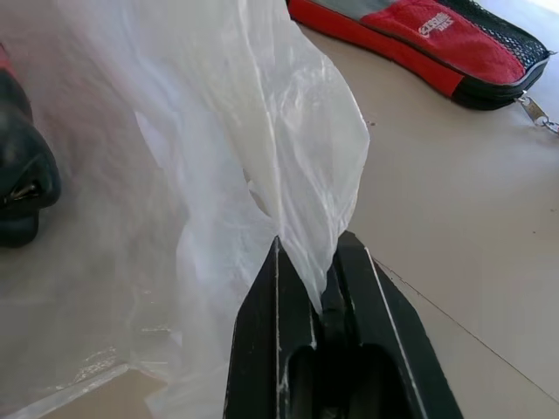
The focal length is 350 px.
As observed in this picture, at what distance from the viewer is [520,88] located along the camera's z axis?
24.6 cm

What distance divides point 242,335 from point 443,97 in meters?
0.256

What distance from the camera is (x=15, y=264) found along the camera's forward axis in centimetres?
14.0

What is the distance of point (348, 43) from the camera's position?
0.273 meters

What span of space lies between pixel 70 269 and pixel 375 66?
0.792 ft

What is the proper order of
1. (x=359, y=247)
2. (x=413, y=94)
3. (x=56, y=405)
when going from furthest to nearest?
(x=413, y=94) > (x=56, y=405) > (x=359, y=247)

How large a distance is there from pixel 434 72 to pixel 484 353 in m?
0.193

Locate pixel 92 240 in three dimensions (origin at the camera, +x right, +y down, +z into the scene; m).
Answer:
(-0.079, 0.013, 0.149)

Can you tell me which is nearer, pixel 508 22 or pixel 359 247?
pixel 359 247

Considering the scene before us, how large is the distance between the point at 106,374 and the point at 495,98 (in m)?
0.284

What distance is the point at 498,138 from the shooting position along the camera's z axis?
0.782ft

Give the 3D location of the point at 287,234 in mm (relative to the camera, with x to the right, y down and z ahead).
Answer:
(3, 5, 69)

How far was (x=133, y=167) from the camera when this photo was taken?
0.153 metres

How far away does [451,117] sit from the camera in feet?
0.798

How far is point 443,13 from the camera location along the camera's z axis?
10.48 inches

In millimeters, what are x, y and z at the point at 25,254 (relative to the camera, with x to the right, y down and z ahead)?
(-104, 18, 142)

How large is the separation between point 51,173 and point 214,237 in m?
0.070

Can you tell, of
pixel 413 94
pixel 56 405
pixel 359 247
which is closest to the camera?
pixel 359 247

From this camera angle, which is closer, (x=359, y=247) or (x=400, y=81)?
(x=359, y=247)

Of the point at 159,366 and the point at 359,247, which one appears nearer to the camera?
the point at 359,247

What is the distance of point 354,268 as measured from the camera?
0.067m

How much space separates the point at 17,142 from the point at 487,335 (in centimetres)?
21.1

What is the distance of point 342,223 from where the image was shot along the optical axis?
73mm
